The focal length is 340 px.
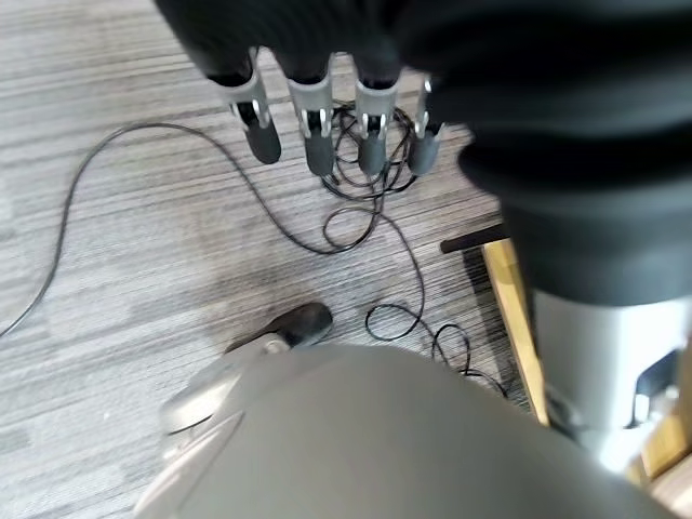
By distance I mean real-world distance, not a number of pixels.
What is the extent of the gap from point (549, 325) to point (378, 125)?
11.4cm

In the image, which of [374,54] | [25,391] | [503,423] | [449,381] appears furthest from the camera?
[25,391]

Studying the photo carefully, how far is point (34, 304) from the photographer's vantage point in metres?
0.494

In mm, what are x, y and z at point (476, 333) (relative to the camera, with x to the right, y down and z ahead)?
(249, 112, 679)

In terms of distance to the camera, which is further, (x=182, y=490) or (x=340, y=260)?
(x=340, y=260)

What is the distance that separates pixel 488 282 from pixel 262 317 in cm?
45.4

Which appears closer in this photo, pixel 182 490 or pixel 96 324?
pixel 182 490

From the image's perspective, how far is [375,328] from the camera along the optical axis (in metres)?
0.628

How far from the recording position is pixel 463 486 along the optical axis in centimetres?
8.5

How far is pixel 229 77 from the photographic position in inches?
3.86

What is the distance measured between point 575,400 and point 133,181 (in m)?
0.633

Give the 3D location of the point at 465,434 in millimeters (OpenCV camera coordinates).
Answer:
(33, 46, 99)

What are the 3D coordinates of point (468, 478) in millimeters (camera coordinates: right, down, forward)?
(29, 51, 86)

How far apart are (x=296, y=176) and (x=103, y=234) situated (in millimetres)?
318

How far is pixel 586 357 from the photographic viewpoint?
0.068 meters

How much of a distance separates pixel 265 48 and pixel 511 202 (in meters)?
0.064

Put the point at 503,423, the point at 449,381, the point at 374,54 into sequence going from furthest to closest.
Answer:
the point at 449,381 → the point at 503,423 → the point at 374,54

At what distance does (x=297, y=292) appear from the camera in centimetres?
59.2

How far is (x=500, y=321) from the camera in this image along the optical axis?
693 mm

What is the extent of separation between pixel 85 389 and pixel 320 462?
56.7 cm

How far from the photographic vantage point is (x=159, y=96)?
1.803 feet

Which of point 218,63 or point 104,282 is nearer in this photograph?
point 218,63

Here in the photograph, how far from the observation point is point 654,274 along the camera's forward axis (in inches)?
2.11
